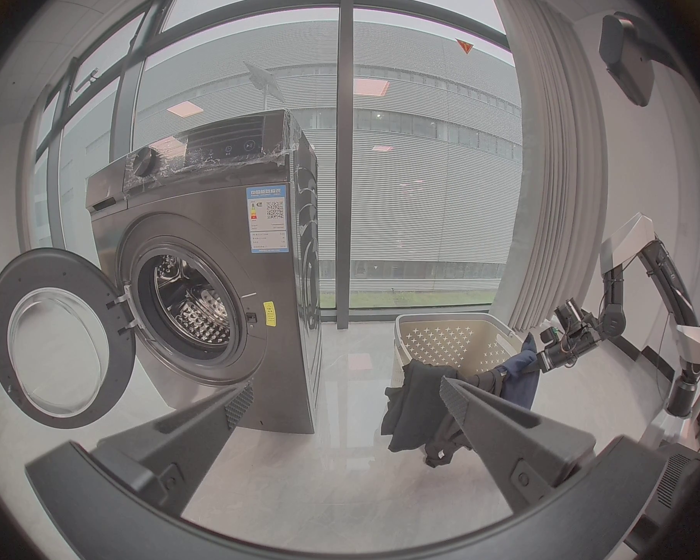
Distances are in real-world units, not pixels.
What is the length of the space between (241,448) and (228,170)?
757 millimetres

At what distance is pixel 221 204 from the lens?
11.31 inches

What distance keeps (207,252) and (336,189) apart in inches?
27.31

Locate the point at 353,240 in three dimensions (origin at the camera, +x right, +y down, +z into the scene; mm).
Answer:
(20, -227, 1131)

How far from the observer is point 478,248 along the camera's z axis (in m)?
1.178

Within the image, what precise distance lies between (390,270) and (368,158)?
652mm

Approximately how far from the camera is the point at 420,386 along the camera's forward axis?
0.388 metres

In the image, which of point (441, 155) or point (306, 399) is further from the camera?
point (441, 155)

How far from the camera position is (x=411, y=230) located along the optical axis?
112.1 cm

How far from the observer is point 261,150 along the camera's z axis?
0.839 ft

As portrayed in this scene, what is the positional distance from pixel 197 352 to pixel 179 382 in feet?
0.489

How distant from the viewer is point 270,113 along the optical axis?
0.803 feet

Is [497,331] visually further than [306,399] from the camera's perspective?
Yes

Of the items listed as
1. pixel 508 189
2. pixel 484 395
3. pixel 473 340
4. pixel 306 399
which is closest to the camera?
pixel 484 395

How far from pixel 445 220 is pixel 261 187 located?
1.099 metres

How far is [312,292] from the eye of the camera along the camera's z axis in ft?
1.723

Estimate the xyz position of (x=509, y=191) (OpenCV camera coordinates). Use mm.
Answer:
(1036, -570, 1030)

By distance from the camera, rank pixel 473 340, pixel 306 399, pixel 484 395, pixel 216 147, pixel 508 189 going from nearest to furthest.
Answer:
pixel 484 395, pixel 216 147, pixel 306 399, pixel 473 340, pixel 508 189

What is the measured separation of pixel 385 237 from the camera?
44.57 inches

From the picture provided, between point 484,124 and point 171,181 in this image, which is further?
point 484,124

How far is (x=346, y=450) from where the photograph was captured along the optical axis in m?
0.505

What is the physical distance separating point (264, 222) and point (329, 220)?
2.443ft

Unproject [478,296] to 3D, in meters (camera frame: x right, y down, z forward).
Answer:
(0.941, 0.121, 1.329)
